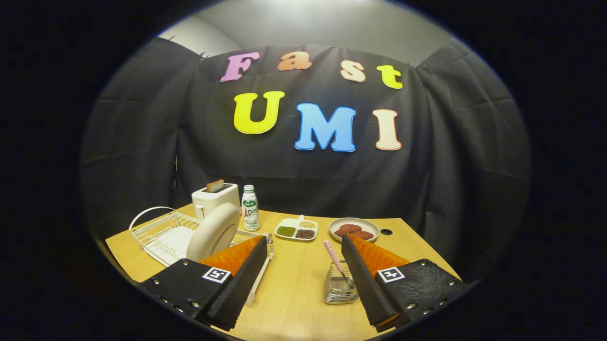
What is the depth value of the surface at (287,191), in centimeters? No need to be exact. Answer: 85 centimetres.
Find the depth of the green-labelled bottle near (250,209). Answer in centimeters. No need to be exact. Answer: 50 centimetres.
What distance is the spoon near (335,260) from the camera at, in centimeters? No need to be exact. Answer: 26 centimetres.
